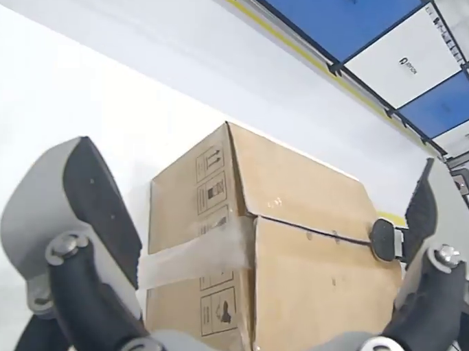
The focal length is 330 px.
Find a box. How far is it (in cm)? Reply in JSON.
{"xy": [312, 281], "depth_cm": 34.8}
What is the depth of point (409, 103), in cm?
410.3
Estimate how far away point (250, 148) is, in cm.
37.5
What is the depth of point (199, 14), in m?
2.044
